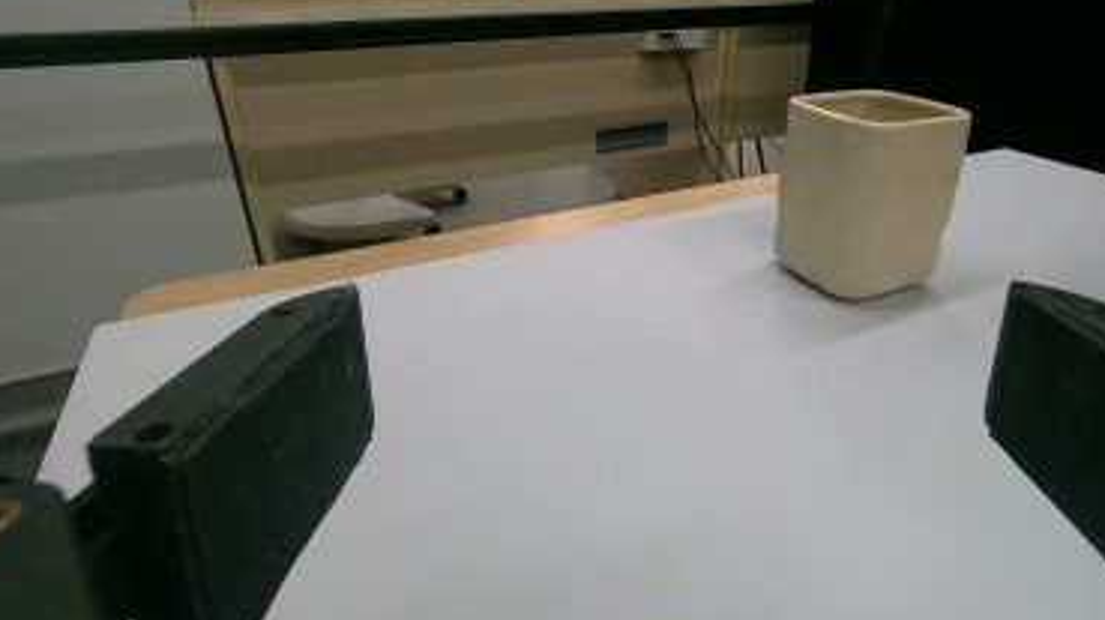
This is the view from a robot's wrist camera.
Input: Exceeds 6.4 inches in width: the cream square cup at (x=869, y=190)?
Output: No.
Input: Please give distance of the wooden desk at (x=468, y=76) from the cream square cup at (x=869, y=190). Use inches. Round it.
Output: Roughly 48 inches.
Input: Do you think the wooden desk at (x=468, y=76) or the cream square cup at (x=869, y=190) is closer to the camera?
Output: The cream square cup.
